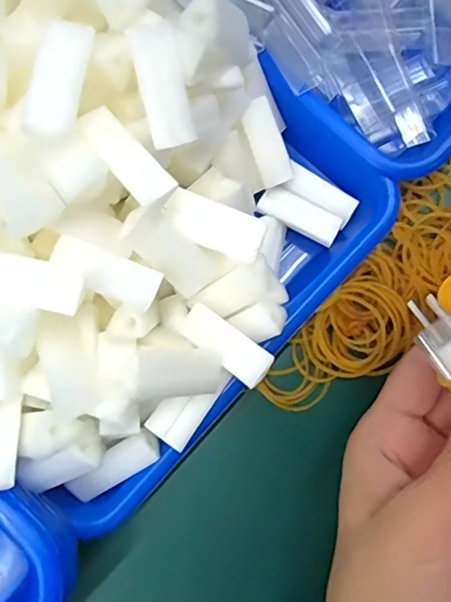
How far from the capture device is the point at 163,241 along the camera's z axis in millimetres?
231

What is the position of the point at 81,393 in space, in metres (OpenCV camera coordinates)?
(-0.057, 0.036, 0.211)

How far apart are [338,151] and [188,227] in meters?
0.10

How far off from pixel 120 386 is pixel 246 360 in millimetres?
61

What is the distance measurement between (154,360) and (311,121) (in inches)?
6.27

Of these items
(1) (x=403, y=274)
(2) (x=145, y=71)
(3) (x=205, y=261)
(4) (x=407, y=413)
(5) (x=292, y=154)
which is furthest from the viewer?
(5) (x=292, y=154)

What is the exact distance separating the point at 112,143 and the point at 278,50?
0.12 meters

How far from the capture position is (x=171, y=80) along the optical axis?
201mm

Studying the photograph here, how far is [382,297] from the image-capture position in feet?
0.92

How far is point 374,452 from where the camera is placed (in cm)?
21.3

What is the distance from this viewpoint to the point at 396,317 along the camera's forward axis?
28.0 cm

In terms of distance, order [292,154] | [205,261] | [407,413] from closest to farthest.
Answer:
[407,413]
[205,261]
[292,154]

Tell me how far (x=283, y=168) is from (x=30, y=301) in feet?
0.48

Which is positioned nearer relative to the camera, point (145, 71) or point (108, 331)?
point (145, 71)

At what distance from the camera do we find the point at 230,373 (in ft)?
0.81

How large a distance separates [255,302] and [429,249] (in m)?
0.11

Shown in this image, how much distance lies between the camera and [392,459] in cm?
21.3

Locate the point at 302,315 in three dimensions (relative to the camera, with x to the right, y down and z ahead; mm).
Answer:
(39, 7, 267)

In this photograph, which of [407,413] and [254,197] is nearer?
[407,413]

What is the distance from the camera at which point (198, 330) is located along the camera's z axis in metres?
0.25

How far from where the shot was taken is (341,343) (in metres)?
0.29

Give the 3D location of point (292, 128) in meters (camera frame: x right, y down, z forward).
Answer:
(0.038, -0.099, 0.297)

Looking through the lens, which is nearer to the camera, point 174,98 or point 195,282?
point 174,98
